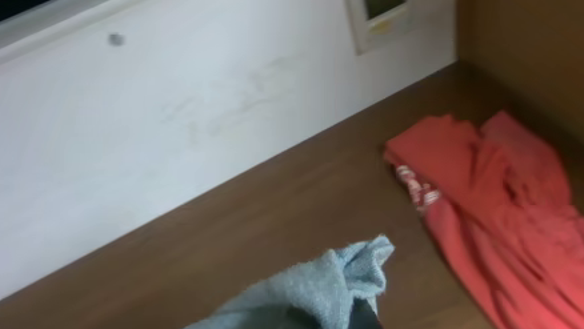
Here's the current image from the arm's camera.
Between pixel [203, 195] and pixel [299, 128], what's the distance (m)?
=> I get 0.219 metres.
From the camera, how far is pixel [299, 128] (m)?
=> Somewhere near 0.829 metres.
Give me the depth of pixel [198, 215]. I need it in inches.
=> Depth: 31.5 inches.
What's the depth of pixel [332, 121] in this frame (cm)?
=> Estimated at 85.2 centimetres.
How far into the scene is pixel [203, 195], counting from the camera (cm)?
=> It's about 82.9 centimetres away.
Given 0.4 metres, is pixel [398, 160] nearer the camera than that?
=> no
